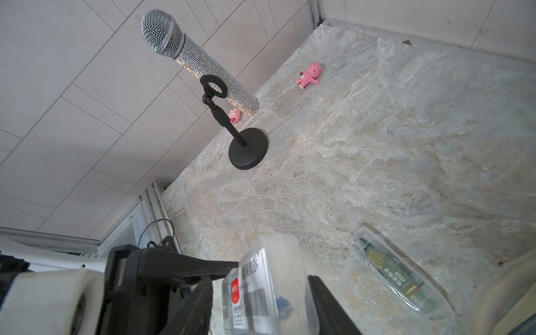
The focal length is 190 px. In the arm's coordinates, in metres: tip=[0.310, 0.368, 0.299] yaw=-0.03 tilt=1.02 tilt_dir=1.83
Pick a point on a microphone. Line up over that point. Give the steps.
Microphone: pixel (170, 43)
Going straight down, the gripper lands at: (330, 287)
Error right in the image ≈ -0.138 m
Error up in the image ≈ 0.283 m
Image right, in the arm's axes = (cos(yaw), sin(yaw)) = (cos(-0.03), sin(-0.03)) = (1.000, -0.030)
Image up, in the arm's axes = (-sin(yaw), cos(yaw)) = (0.030, 1.000)
Move = error right × image right + error up × image up = -0.138 × (1.000, -0.030) + 0.283 × (0.030, 1.000) = (-0.130, 0.287) m
Target = tip + move = (0.310, 0.368) + (-0.130, 0.287) = (0.180, 0.655) m
Length of the move = √((-0.130)² + 0.287²) = 0.315 m
Lined up already (within 0.02 m)? 0.315 ≥ 0.02, so no
